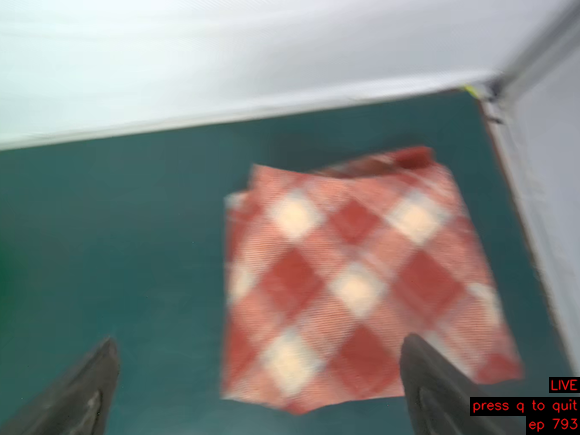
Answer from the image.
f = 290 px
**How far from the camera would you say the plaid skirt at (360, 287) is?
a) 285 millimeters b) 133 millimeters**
a) 285 millimeters

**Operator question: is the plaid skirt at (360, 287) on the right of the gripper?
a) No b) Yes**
b) Yes

